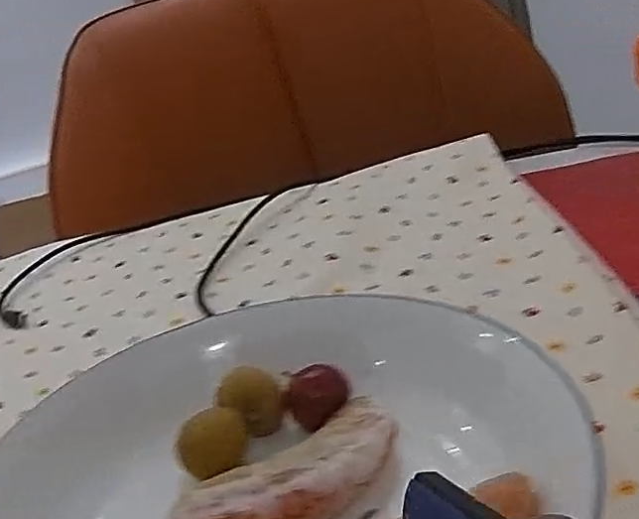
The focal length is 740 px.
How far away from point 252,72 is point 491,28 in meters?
0.227

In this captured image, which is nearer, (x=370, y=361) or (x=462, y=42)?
(x=370, y=361)

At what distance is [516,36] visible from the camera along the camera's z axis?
657 mm

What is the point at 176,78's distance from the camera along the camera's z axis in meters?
0.630

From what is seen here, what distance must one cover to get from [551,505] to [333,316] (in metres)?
0.129

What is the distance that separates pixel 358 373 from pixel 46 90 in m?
1.544

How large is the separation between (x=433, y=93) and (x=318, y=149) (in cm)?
12.0

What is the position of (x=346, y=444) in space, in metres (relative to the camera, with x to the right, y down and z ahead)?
(0.010, 0.061, 0.242)

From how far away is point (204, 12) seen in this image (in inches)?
25.90

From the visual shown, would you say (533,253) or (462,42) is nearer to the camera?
(533,253)

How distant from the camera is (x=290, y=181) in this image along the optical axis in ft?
2.231

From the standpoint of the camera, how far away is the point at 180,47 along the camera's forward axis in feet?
2.088

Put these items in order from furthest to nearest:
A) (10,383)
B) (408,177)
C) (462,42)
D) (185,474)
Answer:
(462,42) → (408,177) → (10,383) → (185,474)

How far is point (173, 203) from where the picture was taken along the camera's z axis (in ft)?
2.001

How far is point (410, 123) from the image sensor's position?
68.1cm

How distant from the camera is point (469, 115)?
66.7 cm

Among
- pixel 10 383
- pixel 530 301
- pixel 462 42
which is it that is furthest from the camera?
pixel 462 42

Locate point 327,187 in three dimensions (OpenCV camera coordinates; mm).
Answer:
(6, -50, 517)

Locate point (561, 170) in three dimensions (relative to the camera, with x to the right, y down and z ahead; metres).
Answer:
(0.165, -0.061, 0.483)

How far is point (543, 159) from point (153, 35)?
350 mm

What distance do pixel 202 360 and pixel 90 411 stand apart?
5.0 cm

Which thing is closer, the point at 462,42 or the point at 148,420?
the point at 148,420

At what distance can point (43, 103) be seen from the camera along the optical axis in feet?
5.350
